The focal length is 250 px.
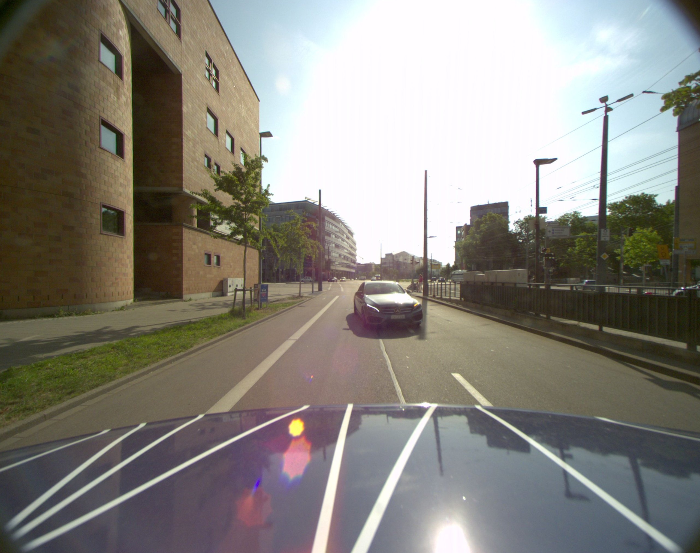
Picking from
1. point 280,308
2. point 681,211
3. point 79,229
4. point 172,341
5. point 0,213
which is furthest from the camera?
point 681,211

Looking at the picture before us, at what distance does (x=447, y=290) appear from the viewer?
46.2 ft

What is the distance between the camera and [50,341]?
19.5 feet

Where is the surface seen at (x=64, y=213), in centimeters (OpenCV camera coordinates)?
(-987, -218, 868)

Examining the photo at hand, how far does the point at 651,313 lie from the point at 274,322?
32.3ft

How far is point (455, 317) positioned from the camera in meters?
9.86

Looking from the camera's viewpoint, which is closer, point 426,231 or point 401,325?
point 401,325

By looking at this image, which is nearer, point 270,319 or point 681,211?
point 270,319

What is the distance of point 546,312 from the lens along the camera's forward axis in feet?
22.0

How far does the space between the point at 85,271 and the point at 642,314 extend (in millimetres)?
15713

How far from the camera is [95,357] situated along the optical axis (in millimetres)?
5029

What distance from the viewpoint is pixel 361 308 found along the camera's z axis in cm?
830

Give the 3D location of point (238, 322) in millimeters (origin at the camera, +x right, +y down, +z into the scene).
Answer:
(-4059, 1695, 9062)

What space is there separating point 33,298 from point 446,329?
1331cm

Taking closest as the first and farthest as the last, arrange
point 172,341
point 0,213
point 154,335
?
point 172,341 < point 154,335 < point 0,213

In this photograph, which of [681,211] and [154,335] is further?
[681,211]

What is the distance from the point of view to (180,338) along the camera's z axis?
6741 mm

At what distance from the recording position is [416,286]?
2499cm

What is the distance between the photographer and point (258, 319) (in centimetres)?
990

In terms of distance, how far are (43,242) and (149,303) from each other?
16.6 ft

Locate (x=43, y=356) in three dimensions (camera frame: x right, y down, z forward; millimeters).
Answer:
(-6088, 1596, 4941)

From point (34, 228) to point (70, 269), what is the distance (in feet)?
5.00

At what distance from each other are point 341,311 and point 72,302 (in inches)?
398
